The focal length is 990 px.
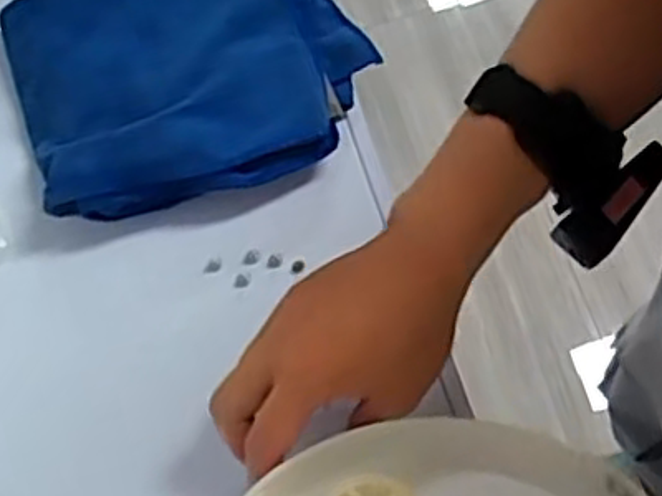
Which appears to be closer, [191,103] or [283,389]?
[283,389]

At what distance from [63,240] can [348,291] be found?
0.689ft

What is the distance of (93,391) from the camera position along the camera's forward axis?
1.905 ft

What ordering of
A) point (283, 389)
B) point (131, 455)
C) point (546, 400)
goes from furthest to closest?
point (546, 400), point (131, 455), point (283, 389)

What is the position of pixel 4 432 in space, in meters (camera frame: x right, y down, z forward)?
(-0.178, 0.100, 0.574)

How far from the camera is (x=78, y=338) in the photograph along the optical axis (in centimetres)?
59.2

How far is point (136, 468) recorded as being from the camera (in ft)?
1.838

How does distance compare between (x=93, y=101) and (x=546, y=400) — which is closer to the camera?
(x=93, y=101)

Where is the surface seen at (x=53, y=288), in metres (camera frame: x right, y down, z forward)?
(-0.161, 0.023, 0.604)

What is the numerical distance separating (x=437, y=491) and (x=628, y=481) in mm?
90

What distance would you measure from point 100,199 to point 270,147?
0.326 feet

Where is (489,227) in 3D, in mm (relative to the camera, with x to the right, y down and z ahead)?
(77, -10, 478)

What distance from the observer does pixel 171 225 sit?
1.977 feet

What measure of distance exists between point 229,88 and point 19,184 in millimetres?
144

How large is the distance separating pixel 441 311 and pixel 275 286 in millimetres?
136

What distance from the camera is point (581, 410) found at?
4.787 ft

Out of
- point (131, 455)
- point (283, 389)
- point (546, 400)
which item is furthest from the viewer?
point (546, 400)

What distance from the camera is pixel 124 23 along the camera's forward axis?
2.043ft

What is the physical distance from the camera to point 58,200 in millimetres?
582

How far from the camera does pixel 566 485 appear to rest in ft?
1.561

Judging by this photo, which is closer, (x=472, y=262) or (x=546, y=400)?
(x=472, y=262)

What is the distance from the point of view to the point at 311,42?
0.612 metres

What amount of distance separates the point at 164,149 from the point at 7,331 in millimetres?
140
